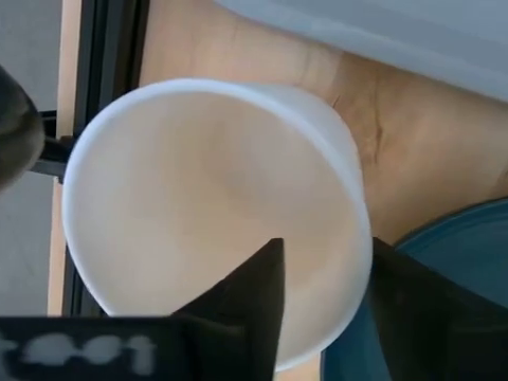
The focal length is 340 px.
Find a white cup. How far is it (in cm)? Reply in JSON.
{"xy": [214, 212], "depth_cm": 15.0}
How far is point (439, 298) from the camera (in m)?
0.067
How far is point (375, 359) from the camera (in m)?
0.185
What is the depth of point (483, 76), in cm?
12.6
